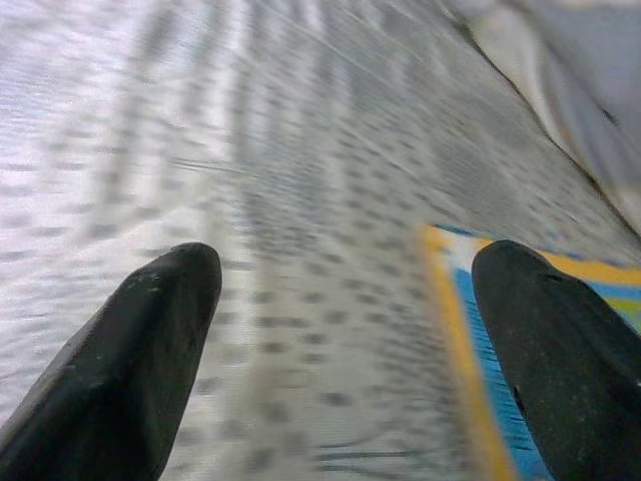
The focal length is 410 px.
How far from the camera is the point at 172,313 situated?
0.072m

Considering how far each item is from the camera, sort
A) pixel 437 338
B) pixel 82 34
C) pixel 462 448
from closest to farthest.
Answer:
pixel 462 448 → pixel 437 338 → pixel 82 34

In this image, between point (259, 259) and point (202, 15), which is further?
point (202, 15)

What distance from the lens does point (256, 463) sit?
13.2 cm

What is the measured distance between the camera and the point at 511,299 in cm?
8.4

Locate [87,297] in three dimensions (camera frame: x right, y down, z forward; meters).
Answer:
(-0.089, 0.021, 0.153)

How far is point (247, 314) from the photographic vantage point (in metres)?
0.165

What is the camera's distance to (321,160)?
0.241 metres

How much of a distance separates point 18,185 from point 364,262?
0.159m

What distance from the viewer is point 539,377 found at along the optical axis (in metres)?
0.074

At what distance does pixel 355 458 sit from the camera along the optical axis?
0.140m

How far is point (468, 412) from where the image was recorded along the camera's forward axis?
0.529 ft

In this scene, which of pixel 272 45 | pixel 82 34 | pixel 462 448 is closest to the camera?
pixel 462 448

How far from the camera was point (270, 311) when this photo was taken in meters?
0.169

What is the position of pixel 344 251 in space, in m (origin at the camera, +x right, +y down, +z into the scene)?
(0.010, 0.005, 0.200)

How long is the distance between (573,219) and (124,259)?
10.84 inches

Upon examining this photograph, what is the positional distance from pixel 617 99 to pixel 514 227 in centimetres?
19.4

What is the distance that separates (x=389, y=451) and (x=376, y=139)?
19.0 cm

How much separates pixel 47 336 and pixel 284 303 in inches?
3.38

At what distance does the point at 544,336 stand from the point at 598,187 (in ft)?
1.006

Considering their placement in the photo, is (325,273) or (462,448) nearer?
(462,448)

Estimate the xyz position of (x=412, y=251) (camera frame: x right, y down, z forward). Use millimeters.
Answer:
(46, 5, 212)
